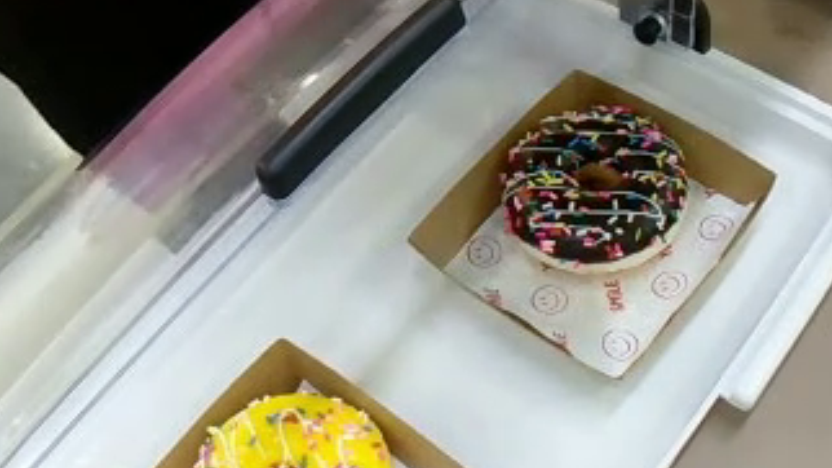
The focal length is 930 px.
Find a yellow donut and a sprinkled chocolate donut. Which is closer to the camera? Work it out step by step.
Yellow donut: at (319, 438), depth ≈ 40.8 cm
Sprinkled chocolate donut: at (595, 190), depth ≈ 45.4 cm
Comparison: 40.8 < 45.4
Closer: yellow donut
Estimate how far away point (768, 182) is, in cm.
45.9
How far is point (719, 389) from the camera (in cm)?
41.2
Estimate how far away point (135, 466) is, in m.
0.440
